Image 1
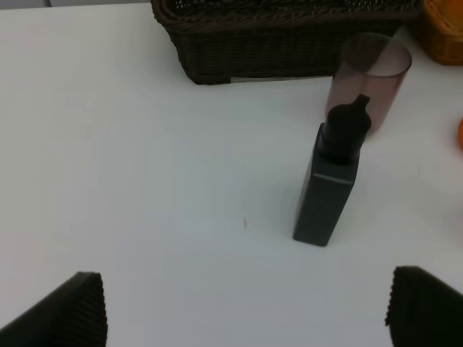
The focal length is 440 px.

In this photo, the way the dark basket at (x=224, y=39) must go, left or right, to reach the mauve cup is right.
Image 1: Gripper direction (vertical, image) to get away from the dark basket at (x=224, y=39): down.
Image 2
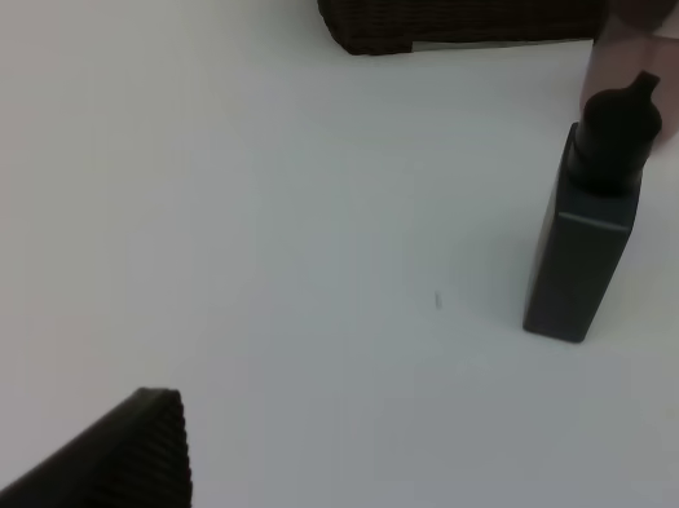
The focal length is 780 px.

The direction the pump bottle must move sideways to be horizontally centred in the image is left.
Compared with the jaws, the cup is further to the right in the image.
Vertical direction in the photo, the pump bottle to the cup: up.
